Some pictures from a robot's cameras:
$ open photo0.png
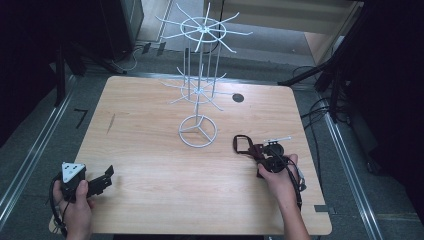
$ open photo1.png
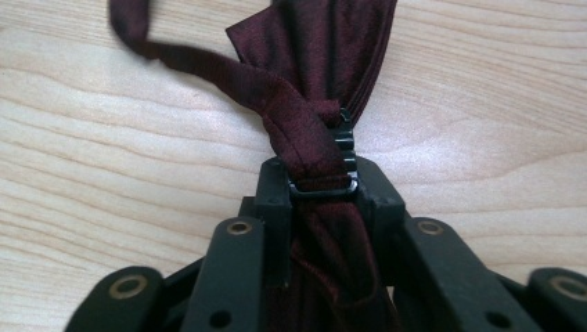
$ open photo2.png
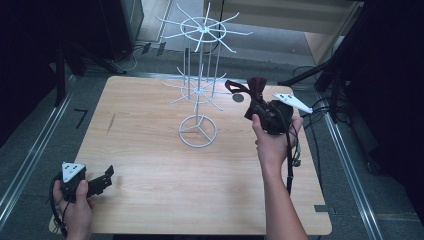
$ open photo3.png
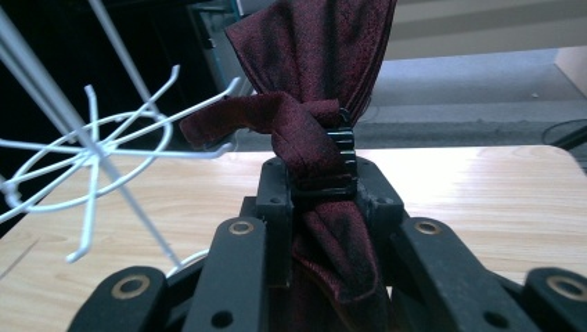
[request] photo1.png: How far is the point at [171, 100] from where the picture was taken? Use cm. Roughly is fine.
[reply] The camera is 12 cm from the point at [171, 100].
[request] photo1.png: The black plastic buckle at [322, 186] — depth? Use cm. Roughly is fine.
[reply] Close to 9 cm.
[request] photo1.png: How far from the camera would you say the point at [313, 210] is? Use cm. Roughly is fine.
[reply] Somewhere near 8 cm.
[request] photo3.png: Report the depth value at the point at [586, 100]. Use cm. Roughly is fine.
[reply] It's about 140 cm away.
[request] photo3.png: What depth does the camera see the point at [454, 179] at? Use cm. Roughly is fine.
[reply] Maybe 38 cm.
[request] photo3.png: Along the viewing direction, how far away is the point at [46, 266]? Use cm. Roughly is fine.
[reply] The depth is 41 cm.
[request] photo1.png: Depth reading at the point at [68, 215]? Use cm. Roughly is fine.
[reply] It's roughly 12 cm from the lens.
